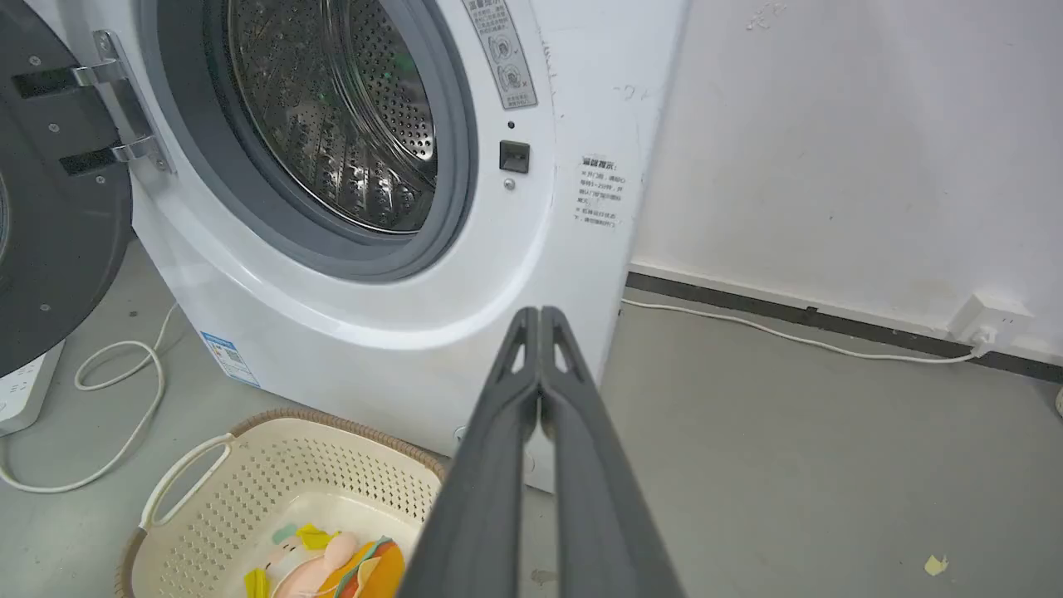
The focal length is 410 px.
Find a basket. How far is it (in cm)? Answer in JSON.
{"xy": [308, 468], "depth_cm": 55.2}
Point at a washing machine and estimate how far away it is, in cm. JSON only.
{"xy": [363, 223], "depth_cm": 52.5}
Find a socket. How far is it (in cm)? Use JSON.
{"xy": [980, 312], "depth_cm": 71.1}
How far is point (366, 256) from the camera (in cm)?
43.8
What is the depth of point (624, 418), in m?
0.687
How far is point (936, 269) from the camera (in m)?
0.711
